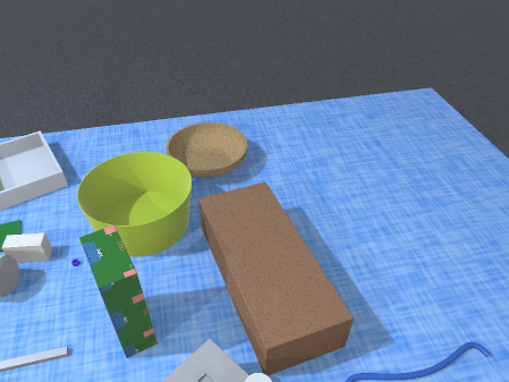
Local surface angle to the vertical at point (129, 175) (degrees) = 8
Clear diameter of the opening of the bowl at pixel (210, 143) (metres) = 0.13
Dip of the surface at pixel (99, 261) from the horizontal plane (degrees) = 0
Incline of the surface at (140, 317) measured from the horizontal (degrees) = 90
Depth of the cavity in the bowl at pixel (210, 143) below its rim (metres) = 0.03
